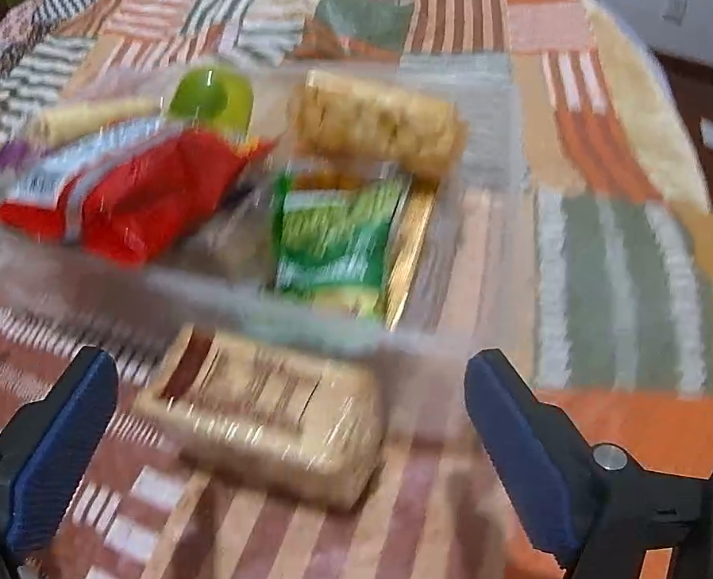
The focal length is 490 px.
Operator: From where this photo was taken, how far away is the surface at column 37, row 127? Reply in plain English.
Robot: About 7.4 in.
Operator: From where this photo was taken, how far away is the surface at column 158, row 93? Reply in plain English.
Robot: About 10.6 in.
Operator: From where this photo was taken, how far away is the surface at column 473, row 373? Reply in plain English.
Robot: About 4.4 in.
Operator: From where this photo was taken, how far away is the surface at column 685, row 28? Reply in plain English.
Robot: About 50.2 in.
